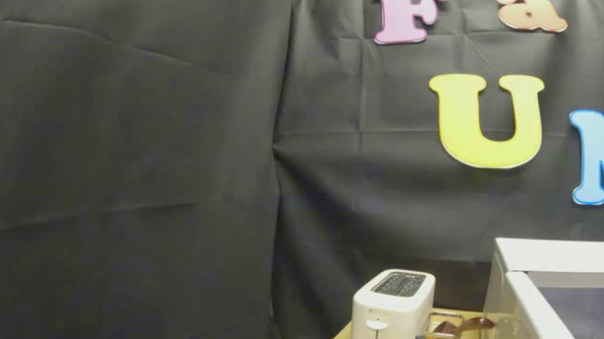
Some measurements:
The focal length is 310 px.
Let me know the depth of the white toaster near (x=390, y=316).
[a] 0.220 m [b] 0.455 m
[b] 0.455 m
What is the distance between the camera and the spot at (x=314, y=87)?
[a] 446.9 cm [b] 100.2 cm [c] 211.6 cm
[b] 100.2 cm
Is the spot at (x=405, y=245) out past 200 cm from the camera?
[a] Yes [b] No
[b] No
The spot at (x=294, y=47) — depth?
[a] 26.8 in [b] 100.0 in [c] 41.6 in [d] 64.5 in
[c] 41.6 in
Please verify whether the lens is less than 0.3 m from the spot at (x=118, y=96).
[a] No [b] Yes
[a] No
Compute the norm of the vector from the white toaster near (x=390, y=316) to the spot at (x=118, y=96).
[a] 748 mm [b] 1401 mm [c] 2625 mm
[a] 748 mm
